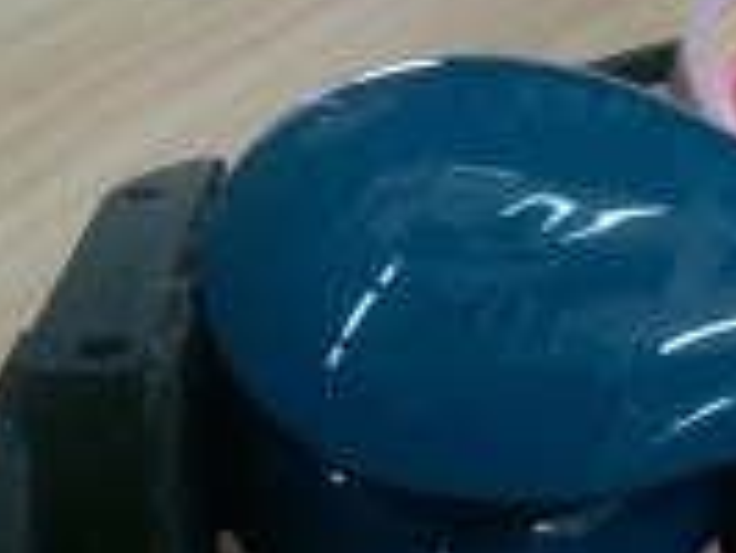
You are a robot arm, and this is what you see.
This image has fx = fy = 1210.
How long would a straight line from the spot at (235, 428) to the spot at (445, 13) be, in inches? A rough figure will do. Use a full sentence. Between the spot at (235, 428) and the spot at (445, 13), the distance is 11 inches.
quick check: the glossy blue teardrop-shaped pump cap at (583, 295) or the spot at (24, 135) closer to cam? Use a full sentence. In this photo, of the glossy blue teardrop-shaped pump cap at (583, 295) and the spot at (24, 135), the one closer to the camera is the glossy blue teardrop-shaped pump cap at (583, 295).
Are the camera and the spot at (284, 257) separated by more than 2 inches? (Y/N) Y
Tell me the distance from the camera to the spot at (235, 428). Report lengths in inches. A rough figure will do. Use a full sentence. The distance from the camera to the spot at (235, 428) is 4 inches.
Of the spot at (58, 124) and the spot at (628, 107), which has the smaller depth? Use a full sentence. In the comparison between the spot at (58, 124) and the spot at (628, 107), the closer to the camera is the spot at (628, 107).
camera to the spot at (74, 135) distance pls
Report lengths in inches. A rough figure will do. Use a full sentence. Along the camera's viewing axis, the spot at (74, 135) is 13 inches out.
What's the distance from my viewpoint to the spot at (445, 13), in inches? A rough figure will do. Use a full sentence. Relative to the camera, the spot at (445, 13) sits at a depth of 14 inches.
